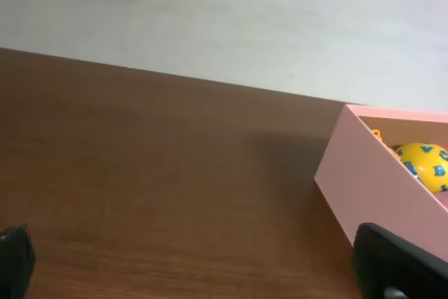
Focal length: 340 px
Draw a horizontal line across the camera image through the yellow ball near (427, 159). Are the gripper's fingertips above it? no
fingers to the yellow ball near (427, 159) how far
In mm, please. 351 mm
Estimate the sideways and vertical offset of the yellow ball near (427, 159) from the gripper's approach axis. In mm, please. 242 mm to the right, 116 mm down
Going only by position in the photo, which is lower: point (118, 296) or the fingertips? point (118, 296)
